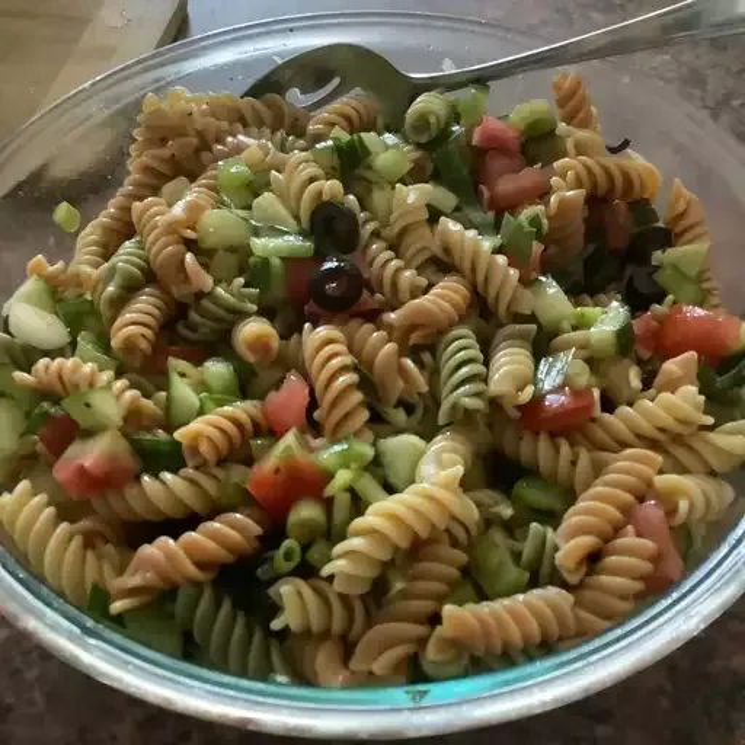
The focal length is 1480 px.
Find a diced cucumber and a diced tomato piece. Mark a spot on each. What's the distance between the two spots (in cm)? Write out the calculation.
Diced cucumber: at (181, 399), depth ≈ 39.9 cm
Diced tomato piece: at (662, 540), depth ≈ 37.0 cm
Gap across the image ≈ 12.9 cm
Depth gap = 39.9 - 37.0 = 2.9 cm
Total distance = sqrt(gap across the image^2 + depth gap^2) = sqrt(12.9^2 + 2.9^2) = 13.2 cm
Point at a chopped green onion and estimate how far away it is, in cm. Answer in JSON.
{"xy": [306, 521], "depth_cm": 37.2}
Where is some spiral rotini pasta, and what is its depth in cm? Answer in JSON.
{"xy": [397, 528], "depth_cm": 36.3}
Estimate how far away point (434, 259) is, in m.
0.442
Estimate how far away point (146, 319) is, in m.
0.414
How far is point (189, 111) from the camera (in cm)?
47.2
